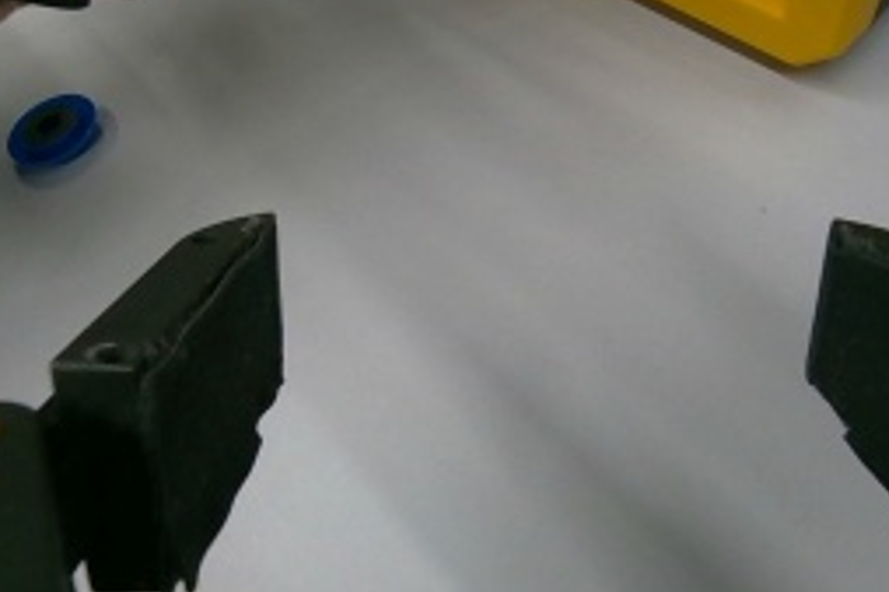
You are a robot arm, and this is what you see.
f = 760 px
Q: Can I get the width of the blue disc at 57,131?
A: About 0.029 m.
